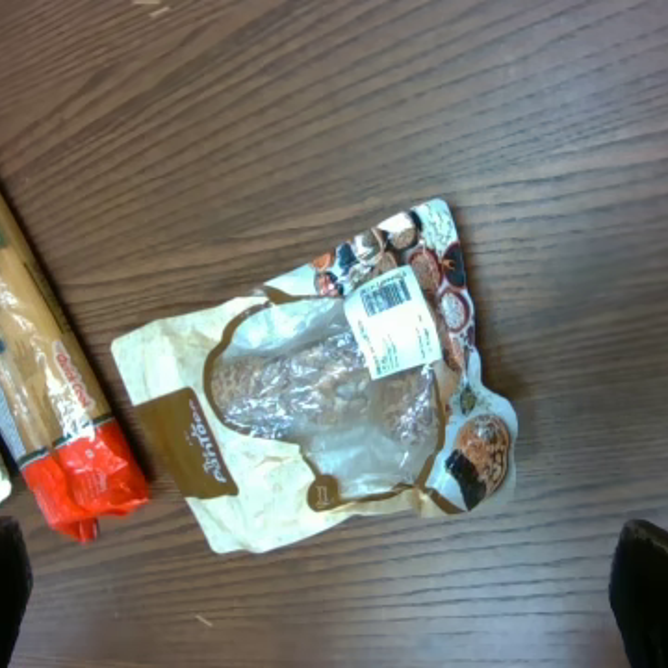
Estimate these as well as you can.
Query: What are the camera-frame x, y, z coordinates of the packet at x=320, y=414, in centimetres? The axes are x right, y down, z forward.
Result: (0.2, 4.5, 32.3)
